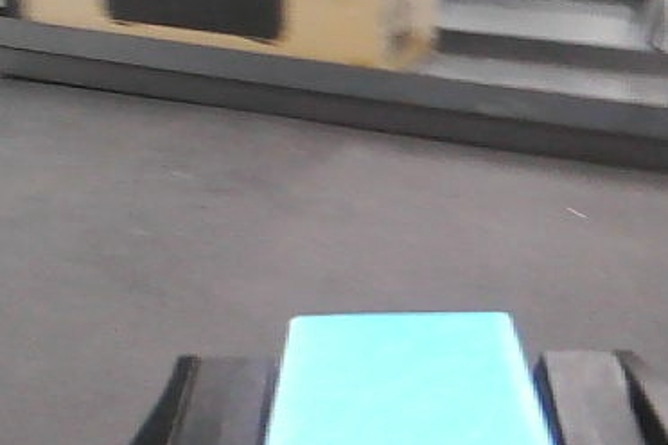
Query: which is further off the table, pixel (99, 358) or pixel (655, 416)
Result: pixel (655, 416)
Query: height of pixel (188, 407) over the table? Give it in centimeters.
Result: 35.0 cm
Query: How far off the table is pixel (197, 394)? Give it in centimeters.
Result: 35.0 cm
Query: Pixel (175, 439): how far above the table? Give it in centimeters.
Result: 35.0 cm
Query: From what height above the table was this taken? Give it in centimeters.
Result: 41.7 cm
